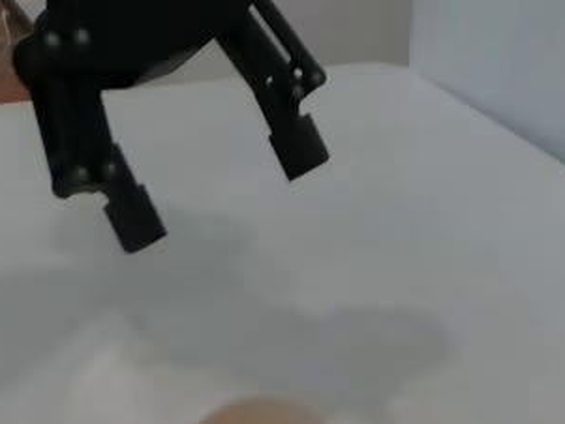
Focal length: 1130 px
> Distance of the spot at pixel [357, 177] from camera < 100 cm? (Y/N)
Y
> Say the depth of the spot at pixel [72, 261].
53.6 cm
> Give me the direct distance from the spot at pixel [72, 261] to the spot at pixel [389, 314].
15.2 cm
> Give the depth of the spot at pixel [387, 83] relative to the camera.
78.6 cm
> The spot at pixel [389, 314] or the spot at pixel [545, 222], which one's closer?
The spot at pixel [389, 314]
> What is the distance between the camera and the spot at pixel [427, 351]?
48.4 cm
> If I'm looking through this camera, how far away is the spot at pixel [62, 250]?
54.5 cm
